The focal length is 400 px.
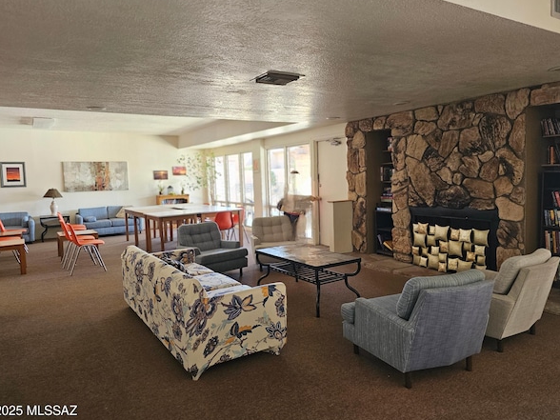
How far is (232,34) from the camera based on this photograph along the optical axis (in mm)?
2486

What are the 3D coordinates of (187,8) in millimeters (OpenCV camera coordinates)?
(-483, -1052, 2082)

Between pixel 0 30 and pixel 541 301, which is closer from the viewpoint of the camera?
pixel 0 30

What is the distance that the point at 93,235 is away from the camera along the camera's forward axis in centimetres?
702

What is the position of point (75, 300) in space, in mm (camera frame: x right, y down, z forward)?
(-2430, 1076, 4851)

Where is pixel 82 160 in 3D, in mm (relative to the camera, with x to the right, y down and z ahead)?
(-5202, -1308, 10664)

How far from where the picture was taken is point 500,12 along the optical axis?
90.8 inches

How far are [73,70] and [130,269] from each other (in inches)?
75.4

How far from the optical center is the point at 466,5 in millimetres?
2148

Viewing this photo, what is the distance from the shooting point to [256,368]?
3.06m

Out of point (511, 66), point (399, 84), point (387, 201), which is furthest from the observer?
point (387, 201)

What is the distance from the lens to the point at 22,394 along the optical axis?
2804 mm

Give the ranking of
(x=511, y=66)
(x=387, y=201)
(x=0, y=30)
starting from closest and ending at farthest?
(x=0, y=30), (x=511, y=66), (x=387, y=201)

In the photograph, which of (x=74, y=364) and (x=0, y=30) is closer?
(x=0, y=30)

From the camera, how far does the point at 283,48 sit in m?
2.78

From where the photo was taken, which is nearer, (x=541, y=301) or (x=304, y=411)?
(x=304, y=411)

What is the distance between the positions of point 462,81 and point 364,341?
2.73 m

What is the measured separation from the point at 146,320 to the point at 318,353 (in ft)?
5.44

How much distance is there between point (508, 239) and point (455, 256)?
74 cm

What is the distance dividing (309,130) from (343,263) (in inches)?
162

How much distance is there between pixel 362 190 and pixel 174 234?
17.8 feet

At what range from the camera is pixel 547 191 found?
15.1ft

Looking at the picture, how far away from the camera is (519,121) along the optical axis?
4406mm
